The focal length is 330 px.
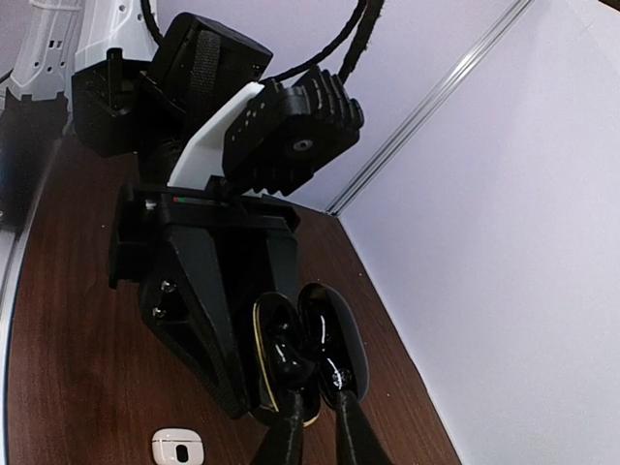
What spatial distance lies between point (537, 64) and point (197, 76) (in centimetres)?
78.7

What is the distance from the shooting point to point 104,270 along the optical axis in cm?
35.7

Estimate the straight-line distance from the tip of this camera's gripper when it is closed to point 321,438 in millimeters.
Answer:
378

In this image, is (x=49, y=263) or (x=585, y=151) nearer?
(x=49, y=263)

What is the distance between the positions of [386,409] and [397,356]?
15.0cm

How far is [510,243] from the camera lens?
0.59m

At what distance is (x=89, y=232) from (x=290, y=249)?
0.36 metres

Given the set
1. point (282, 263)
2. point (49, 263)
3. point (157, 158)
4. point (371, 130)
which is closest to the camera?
point (282, 263)

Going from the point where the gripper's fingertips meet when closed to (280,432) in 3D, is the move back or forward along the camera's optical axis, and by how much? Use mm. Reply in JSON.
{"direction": "back", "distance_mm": 24}

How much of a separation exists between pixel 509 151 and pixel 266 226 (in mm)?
665

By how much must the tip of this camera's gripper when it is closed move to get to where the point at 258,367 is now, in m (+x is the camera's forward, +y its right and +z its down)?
(0.020, -0.022, -0.004)

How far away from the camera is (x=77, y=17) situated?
232 mm

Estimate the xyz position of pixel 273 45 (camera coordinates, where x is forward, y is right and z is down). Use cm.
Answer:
(55.3, -7.8, -35.2)

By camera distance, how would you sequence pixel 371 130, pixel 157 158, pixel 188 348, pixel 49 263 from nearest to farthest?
1. pixel 188 348
2. pixel 157 158
3. pixel 49 263
4. pixel 371 130

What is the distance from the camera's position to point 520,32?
615 millimetres

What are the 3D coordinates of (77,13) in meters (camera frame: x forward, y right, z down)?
(0.229, -0.249, -0.229)

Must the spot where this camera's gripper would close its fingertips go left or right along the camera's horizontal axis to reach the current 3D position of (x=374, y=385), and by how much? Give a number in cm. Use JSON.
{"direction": "right", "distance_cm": 10.4}

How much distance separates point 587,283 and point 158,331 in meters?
0.66

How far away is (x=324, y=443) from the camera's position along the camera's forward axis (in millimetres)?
386

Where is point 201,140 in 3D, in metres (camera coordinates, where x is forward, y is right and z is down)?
(0.134, -0.050, -0.039)

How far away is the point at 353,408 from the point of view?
0.08m

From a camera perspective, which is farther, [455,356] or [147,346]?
[455,356]

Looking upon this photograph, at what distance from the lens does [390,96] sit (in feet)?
2.51

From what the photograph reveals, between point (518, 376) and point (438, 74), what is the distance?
718 mm

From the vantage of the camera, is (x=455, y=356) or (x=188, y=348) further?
(x=455, y=356)

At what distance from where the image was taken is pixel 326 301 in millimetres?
127

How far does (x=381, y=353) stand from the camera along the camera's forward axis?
2.006 ft
